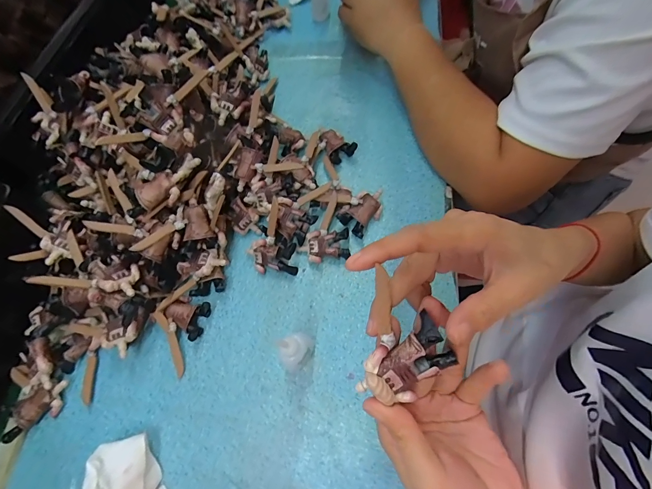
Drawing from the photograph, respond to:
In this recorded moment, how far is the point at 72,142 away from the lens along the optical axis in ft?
1.091

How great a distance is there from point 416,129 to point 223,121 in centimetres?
23.6

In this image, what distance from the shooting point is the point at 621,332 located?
0.800ft

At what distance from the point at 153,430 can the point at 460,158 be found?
0.417m

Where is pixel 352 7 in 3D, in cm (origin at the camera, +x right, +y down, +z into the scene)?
(3.3, -29.9, 40.5)

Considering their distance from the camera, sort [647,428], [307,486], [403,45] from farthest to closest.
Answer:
[403,45] > [307,486] > [647,428]

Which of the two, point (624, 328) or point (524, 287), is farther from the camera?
point (624, 328)

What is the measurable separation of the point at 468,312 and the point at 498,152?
0.736 feet

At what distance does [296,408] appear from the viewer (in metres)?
0.305

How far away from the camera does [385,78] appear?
0.453 metres

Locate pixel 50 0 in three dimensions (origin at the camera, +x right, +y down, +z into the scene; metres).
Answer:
(-0.415, -0.368, 0.484)

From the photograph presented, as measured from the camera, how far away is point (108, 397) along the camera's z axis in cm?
31.8

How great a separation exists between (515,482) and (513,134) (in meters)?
0.286

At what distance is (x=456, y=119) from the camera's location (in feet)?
1.124

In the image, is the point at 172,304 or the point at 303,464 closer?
the point at 303,464

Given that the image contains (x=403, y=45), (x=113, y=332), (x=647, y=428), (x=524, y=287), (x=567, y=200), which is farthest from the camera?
(x=567, y=200)

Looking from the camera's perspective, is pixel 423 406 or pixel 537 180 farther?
pixel 537 180

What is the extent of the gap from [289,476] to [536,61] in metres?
0.438

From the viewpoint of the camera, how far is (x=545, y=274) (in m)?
0.183

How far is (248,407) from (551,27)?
444 millimetres

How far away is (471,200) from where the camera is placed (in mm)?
373

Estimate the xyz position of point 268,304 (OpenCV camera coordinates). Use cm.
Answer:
(-6.1, 6.5, 34.5)

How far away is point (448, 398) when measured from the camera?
0.209 metres
